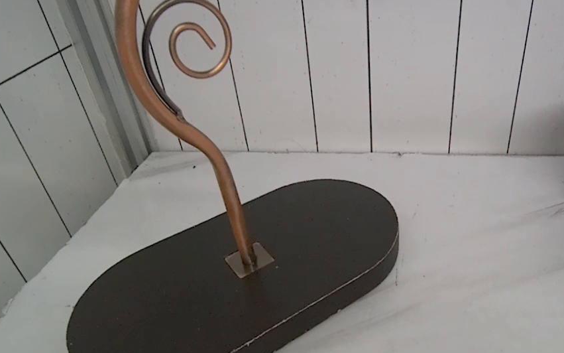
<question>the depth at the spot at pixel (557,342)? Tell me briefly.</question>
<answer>Roughly 21.7 cm.</answer>
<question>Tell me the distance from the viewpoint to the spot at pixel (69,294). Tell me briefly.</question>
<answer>31.1 cm.</answer>
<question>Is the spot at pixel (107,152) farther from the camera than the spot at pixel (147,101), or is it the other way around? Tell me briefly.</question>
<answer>Farther: the spot at pixel (107,152)</answer>
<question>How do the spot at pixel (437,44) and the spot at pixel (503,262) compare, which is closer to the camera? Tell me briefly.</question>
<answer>The spot at pixel (503,262) sits closer.</answer>
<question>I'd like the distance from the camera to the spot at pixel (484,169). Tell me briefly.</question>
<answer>The spot at pixel (484,169) sits about 35.9 cm away.</answer>
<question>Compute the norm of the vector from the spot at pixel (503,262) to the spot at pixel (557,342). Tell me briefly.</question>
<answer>Just about 6.4 cm.</answer>
